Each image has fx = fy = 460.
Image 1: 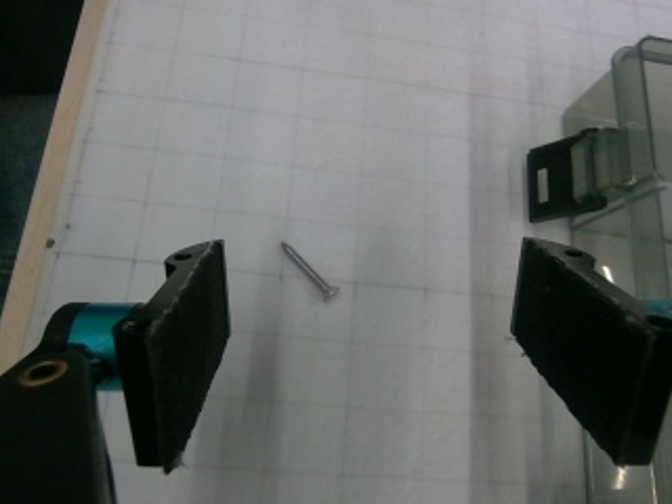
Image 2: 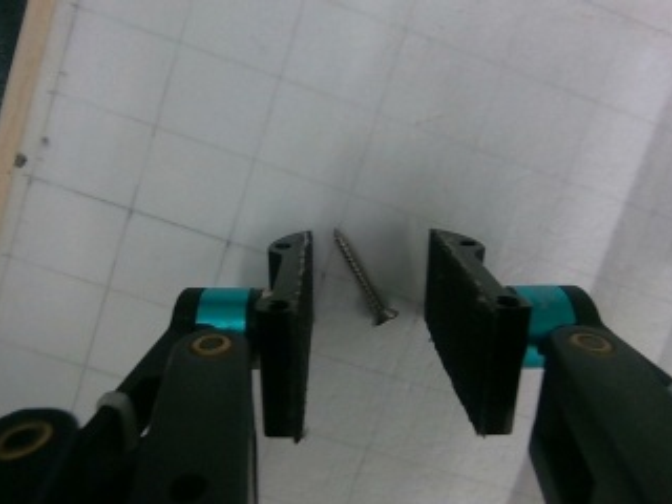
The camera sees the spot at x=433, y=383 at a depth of 11.4 centimeters.
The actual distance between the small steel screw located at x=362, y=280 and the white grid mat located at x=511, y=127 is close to 5.1 centimeters.
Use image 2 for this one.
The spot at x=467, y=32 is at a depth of 10.6 centimeters.
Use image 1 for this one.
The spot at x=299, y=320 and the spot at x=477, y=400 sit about 6.3 centimeters from each other.
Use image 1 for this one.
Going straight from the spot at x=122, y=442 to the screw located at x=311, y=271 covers 7.3 centimeters.
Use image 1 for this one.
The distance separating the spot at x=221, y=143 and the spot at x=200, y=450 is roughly 10.0 centimeters.
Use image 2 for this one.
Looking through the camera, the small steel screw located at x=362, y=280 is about 10.9 centimeters away.
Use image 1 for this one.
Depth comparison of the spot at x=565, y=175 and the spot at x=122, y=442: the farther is the spot at x=565, y=175.
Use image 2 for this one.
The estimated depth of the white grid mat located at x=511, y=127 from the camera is 10.9 centimeters.
